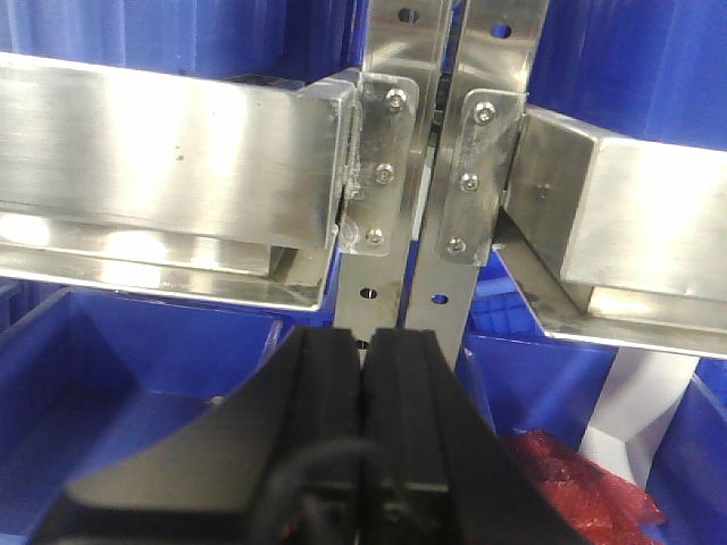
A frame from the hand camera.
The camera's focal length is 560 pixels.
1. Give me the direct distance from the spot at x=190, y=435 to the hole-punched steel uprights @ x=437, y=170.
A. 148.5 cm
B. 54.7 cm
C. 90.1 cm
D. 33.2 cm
D
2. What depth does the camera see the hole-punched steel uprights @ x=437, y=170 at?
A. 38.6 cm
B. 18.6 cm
A
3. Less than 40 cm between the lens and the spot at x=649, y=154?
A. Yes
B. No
A
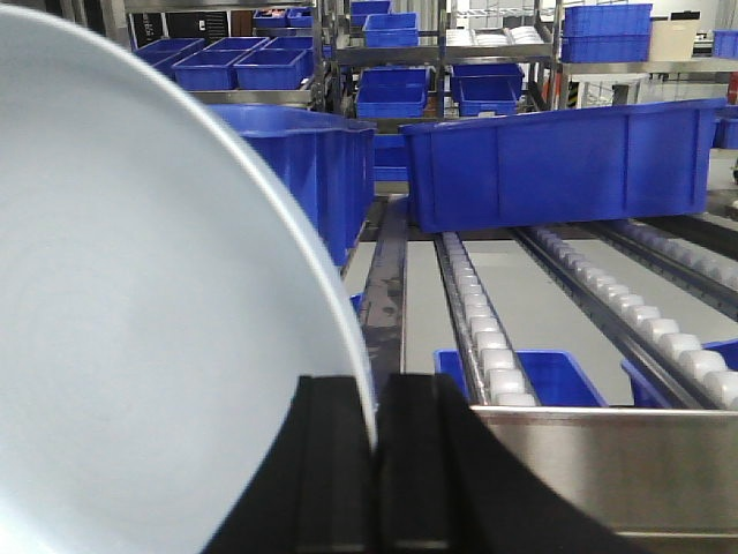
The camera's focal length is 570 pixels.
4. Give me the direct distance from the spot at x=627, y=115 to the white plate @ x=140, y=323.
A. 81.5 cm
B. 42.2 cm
A
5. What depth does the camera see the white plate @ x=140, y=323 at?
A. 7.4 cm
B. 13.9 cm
B
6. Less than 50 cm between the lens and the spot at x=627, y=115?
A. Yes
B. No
B
